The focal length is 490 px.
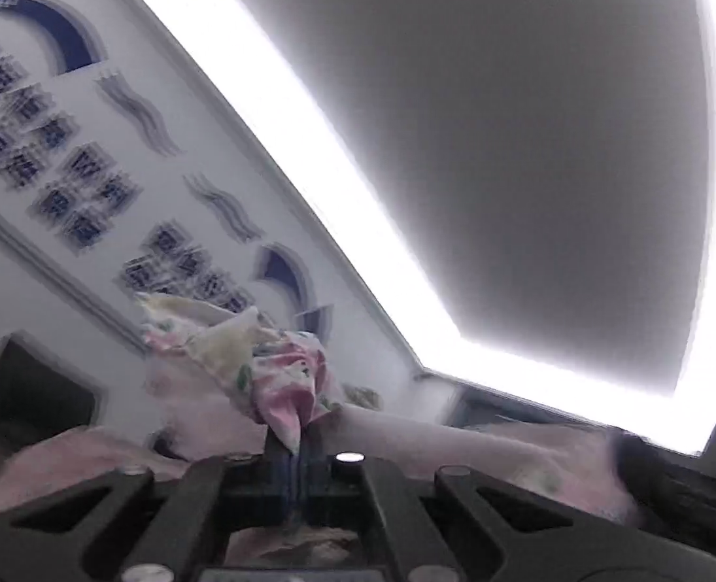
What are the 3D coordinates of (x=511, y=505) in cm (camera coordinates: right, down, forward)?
(3.0, 3.9, 8.2)

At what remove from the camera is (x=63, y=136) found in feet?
6.89

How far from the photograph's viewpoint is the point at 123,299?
2.52 m

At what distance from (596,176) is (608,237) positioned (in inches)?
16.54

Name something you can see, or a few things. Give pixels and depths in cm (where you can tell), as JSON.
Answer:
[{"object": "pink floral garment", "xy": [280, 370]}, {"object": "black chair", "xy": [38, 403], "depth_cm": 137.8}]

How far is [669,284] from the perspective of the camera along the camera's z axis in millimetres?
2411

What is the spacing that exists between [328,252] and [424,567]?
3629 millimetres

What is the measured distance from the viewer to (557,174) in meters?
2.41

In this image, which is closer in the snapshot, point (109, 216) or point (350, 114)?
point (109, 216)

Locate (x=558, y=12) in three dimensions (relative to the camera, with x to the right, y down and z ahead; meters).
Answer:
(0.883, -1.171, 1.676)

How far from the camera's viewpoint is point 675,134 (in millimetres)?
1767

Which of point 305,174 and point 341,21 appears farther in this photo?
point 305,174

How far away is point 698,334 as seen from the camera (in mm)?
2453

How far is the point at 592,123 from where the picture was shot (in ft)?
6.63

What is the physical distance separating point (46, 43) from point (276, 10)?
4.226 feet

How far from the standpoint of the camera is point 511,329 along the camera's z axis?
3853 mm

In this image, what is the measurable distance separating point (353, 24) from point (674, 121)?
1.66 meters

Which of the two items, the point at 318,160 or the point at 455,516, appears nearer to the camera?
the point at 455,516
